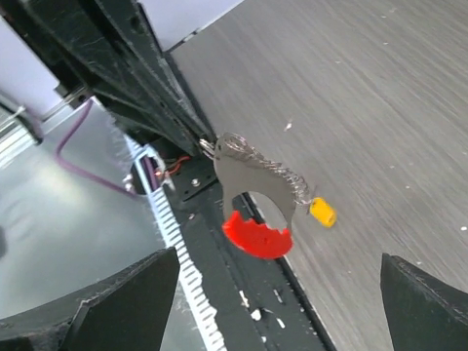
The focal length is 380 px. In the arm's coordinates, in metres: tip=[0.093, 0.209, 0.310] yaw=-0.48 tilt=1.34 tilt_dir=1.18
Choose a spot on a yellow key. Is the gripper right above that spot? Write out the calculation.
Yellow key: pixel (320, 210)
Where the gripper would land: (379, 346)
Gap right in the image ≈ -0.052 m
Gap up in the image ≈ 0.159 m
Image right, in the arm's axes = (cos(yaw), sin(yaw)) = (cos(-0.48), sin(-0.48)) = (0.887, -0.462)
Image up, in the arm's axes = (-sin(yaw), cos(yaw)) = (0.462, 0.887)
Move = gap right × image right + gap up × image up = -0.052 × (0.887, -0.462) + 0.159 × (0.462, 0.887) = (0.027, 0.165) m
New position = tip + move = (0.093, 0.209) + (0.027, 0.165) = (0.120, 0.374) m
Length of the move = √(0.027² + 0.165²) = 0.167 m
Lined up (within 0.02 m)? 0.167 ≥ 0.02, so no
